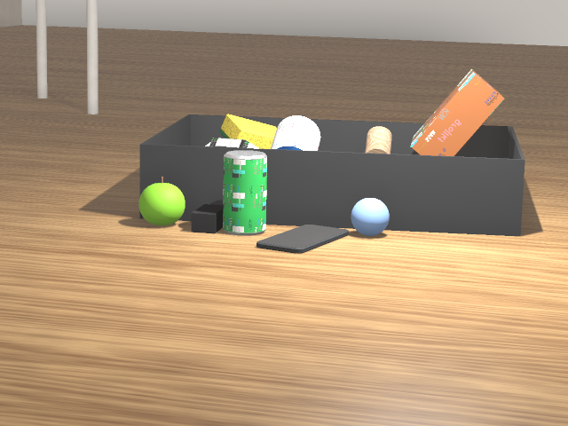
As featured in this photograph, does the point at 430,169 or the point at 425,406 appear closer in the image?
the point at 425,406

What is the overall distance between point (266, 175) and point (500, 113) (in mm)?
1745

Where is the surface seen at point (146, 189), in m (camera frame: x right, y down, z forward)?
(-0.212, -0.036, 2.029)

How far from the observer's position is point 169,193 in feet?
6.615

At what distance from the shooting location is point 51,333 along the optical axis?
4.805 ft

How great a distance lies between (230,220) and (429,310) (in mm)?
481

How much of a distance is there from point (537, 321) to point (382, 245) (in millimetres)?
425

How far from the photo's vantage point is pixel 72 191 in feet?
7.600

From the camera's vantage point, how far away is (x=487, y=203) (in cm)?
202.1

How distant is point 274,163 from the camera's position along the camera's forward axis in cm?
205.0

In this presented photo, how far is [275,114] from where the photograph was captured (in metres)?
3.459

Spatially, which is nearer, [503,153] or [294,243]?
[294,243]

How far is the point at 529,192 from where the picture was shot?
2408mm

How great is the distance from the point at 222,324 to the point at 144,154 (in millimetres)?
619

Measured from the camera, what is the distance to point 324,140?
243.3 centimetres

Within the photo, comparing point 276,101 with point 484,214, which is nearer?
point 484,214

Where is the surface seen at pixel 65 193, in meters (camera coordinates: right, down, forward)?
(-0.382, -0.033, 2.290)
